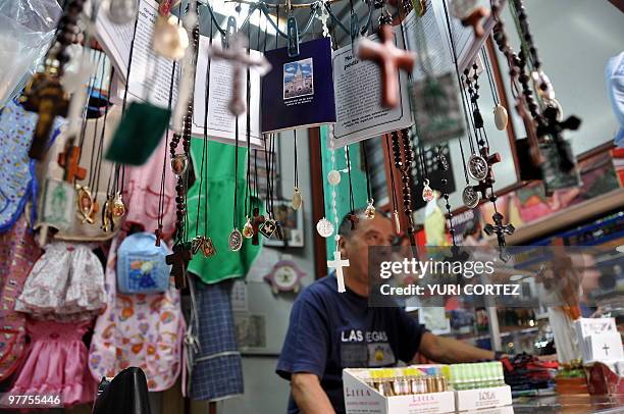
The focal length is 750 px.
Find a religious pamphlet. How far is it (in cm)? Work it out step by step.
Position in the image: (365, 98)
Opposite edges: (369, 37), (370, 137)
Span in the image = √((370 - 369)² + (137 - 37)²) = 100 px
Actual span ≈ 13.3 cm
Distance from the camera = focal length · actual span / span in the image = 750 · 13.3 / 100 = 99.8 cm
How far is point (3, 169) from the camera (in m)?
1.49
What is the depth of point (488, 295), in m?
1.14
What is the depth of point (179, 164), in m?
0.93
